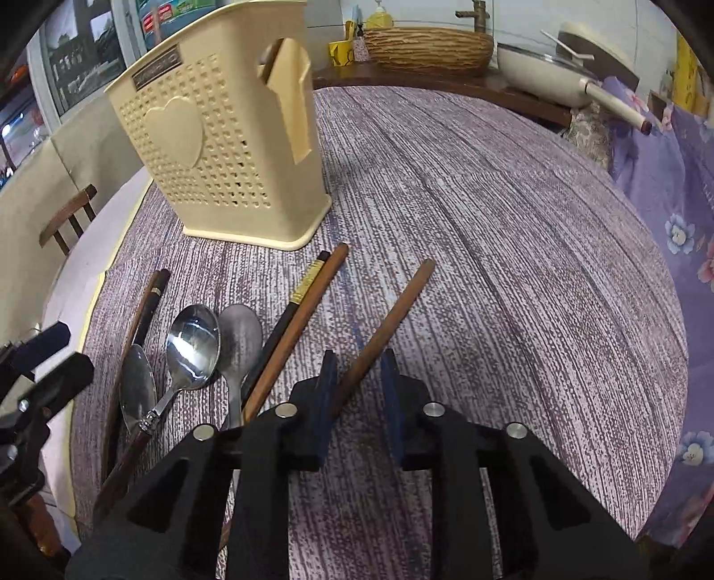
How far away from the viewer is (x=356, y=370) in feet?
0.41

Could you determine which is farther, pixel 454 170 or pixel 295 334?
pixel 454 170

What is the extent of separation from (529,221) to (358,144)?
0.628ft

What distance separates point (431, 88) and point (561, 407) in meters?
0.67

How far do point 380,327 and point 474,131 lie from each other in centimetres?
29.3

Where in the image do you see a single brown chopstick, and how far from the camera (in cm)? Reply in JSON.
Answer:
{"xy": [392, 312], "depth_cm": 14.3}

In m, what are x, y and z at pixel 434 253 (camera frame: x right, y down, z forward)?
(0.048, -0.022, 0.166)

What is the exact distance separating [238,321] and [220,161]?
9.5 centimetres

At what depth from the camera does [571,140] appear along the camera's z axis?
43.3 centimetres

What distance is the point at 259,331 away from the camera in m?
0.15

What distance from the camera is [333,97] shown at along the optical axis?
1.356 feet

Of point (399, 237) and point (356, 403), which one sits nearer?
point (356, 403)

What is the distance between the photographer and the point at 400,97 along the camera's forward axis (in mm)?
383

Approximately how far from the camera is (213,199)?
16.1 cm

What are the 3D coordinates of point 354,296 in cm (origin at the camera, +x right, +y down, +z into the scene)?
(-0.2, 0.5, 15.3)

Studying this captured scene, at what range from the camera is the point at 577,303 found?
0.437ft

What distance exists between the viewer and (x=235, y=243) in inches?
7.56

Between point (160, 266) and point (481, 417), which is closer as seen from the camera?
point (481, 417)
